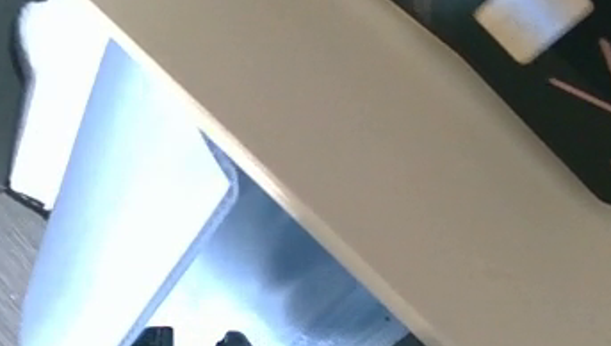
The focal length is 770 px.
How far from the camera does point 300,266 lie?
151 mm

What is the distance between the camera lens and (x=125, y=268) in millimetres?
132

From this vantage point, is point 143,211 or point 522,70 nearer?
point 522,70

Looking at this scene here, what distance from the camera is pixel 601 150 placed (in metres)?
0.100

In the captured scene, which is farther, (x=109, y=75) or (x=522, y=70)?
(x=109, y=75)

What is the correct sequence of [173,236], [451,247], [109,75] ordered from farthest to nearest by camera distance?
[109,75], [173,236], [451,247]

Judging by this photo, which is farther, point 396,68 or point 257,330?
point 257,330

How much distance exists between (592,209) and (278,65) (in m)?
0.044

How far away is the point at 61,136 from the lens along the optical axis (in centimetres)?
16.2

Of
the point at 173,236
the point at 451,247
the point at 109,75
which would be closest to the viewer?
the point at 451,247

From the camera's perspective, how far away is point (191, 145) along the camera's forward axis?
11.8 centimetres

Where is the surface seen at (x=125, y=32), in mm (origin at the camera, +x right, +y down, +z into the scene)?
(-20, -16, 87)

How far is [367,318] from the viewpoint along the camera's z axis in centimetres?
14.8

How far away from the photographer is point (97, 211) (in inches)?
5.60

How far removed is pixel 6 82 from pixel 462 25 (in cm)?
10.4

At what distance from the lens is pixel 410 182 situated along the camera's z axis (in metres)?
0.094

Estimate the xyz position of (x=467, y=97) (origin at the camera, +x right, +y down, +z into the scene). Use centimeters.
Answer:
(2.1, -1.0, 10.6)

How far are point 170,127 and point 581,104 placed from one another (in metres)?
0.060

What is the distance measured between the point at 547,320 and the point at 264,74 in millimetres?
43

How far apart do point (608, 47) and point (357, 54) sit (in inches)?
1.14

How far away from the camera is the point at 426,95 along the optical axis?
4.10 inches

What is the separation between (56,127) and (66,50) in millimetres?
20

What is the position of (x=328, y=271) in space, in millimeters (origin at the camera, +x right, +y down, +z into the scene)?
(4, 19, 148)
